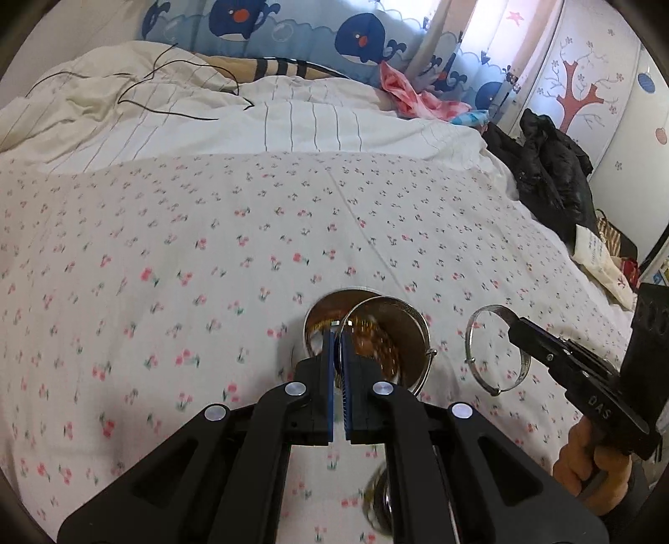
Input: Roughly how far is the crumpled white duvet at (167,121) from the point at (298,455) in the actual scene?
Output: The real-world distance between the crumpled white duvet at (167,121) and the point at (298,455) is approximately 59.4 cm.
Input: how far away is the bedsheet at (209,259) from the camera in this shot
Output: The estimated depth of the bedsheet at (209,259) from the camera is 23.3 cm.
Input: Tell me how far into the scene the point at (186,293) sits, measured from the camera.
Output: The point at (186,293) has a depth from the camera of 20.0 cm.
